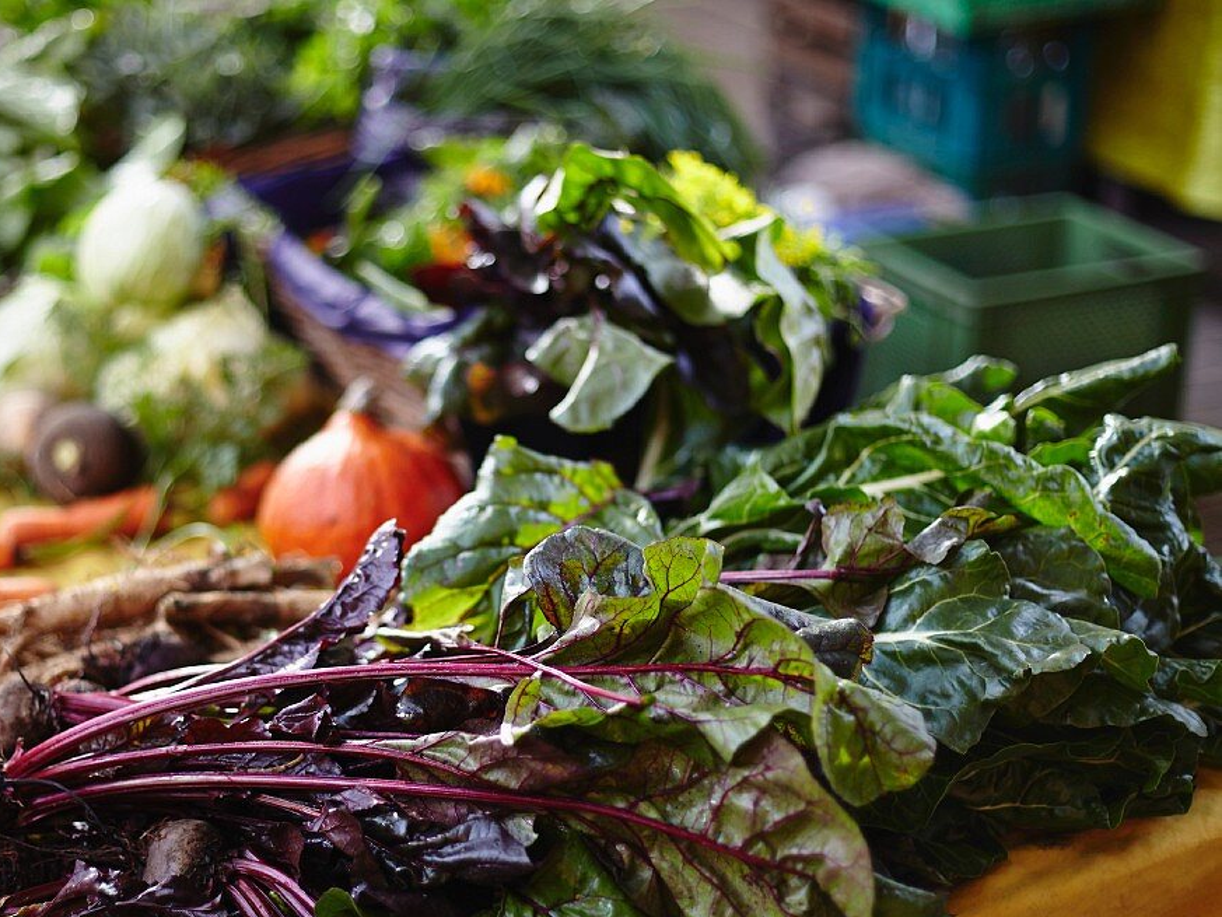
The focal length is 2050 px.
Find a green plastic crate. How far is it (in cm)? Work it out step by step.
Pixel: (1037, 294)
Edge pixels: (886, 279), (1194, 289)
Span in pixels = √((1194 − 886)² + (289 − 279)²) = 308 px
True span ≈ 25.6 cm
Distance from the camera = focal length × true span / span in pixels = 2050 × 25.6 / 308 = 170.4 cm
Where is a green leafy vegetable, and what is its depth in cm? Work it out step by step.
Pixel: (513, 532)
Edge pixels: (405, 594), (615, 473)
Span in pixels = √((615 − 405)² + (594 − 473)²) = 242 px
True span ≈ 13.1 cm
Distance from the camera = focal length × true span / span in pixels = 2050 × 13.1 / 242 = 111.0 cm
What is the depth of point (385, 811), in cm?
97.4
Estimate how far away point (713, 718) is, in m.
0.928
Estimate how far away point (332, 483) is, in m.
1.344
